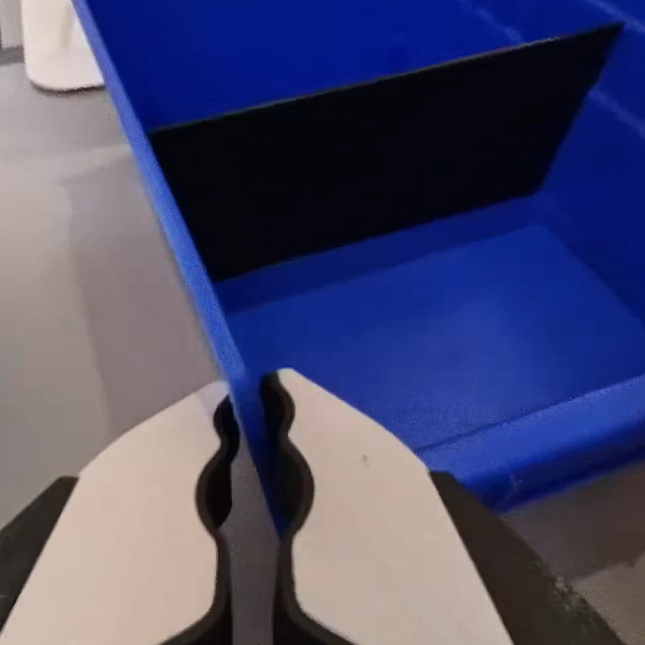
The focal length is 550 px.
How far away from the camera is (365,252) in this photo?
280mm

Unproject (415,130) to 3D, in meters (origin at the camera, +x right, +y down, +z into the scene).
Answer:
(0.035, -0.072, 0.249)

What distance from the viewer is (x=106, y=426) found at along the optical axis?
0.218 m

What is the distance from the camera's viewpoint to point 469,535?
0.081 metres

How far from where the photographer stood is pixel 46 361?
238 millimetres

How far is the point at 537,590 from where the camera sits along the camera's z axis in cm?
7.2

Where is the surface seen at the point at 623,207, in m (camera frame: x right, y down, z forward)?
(0.126, -0.043, 0.268)

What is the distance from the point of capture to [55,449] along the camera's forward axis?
20.9cm

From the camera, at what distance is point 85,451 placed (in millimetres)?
209

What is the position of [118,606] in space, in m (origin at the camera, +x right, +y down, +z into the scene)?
(-0.026, 0.037, 0.063)

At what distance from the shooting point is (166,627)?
0.200 ft

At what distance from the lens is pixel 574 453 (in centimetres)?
14.5
